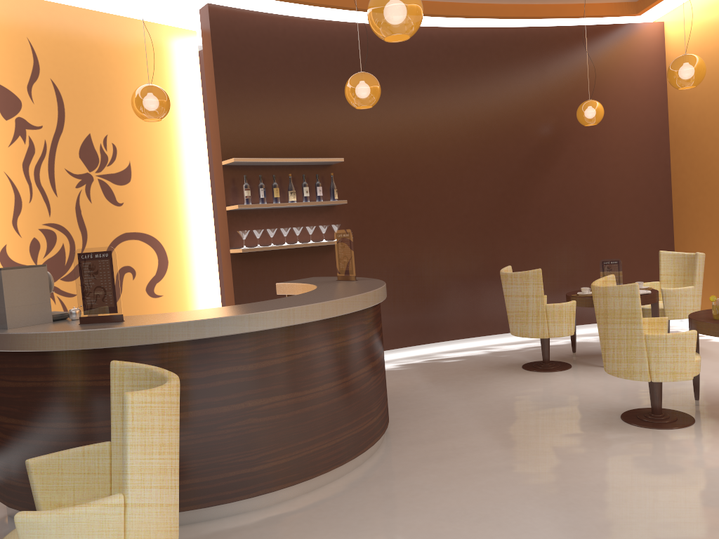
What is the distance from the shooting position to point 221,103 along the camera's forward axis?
20.0 ft

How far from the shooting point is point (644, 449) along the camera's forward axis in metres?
3.88

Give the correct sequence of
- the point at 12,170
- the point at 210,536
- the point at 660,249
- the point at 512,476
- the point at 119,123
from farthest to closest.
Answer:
1. the point at 660,249
2. the point at 119,123
3. the point at 12,170
4. the point at 512,476
5. the point at 210,536

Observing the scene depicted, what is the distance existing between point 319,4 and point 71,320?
431 cm

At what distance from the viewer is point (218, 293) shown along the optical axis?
6945 mm

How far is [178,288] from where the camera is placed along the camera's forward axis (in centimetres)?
659

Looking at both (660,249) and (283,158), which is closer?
(283,158)

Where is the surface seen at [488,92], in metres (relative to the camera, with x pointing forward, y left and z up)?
(7.47, -1.55, 2.13)

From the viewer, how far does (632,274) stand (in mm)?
7885

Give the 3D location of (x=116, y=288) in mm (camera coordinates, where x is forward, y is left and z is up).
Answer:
(3391, 1321, -105)

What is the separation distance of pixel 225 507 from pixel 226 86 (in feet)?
13.7

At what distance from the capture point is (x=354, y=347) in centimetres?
391

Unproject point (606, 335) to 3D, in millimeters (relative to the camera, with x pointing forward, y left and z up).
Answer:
(4330, -1716, -457)

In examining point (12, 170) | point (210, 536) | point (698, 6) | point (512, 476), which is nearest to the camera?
point (210, 536)

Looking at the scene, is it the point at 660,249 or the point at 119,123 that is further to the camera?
the point at 660,249

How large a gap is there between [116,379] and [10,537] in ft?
2.23

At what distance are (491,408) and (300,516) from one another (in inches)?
85.6

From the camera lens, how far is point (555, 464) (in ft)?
12.3

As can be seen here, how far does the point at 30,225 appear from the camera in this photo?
5539 millimetres

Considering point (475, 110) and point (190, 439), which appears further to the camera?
point (475, 110)

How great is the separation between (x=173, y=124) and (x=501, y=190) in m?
3.87

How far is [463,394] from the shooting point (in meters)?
5.44

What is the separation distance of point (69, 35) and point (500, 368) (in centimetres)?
524
